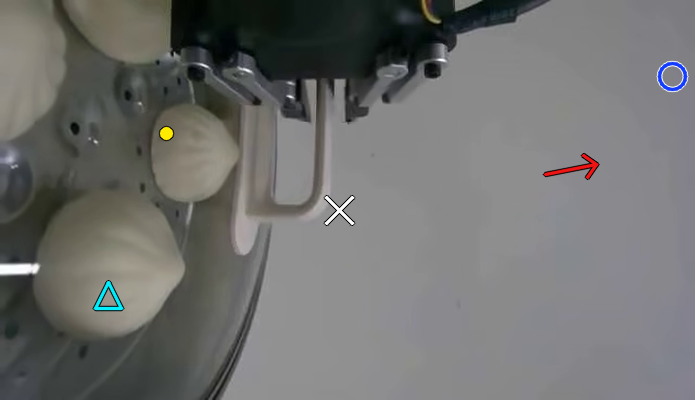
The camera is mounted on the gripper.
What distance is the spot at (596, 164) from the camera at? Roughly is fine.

22 inches

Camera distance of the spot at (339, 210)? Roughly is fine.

22 inches

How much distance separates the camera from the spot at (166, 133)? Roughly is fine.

10 inches

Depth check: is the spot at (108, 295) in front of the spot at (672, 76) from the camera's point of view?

Yes

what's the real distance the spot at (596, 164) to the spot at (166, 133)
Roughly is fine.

24 inches

